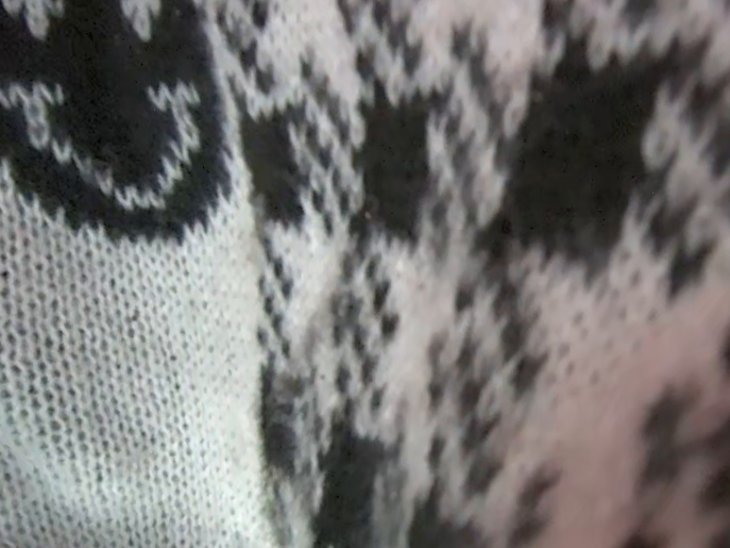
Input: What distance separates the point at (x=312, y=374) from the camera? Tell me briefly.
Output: 14.3 cm.
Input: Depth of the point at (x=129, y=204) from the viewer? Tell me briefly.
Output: 16.6 cm, roughly.
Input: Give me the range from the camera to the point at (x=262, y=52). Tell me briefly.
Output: Depth: 13.8 cm.
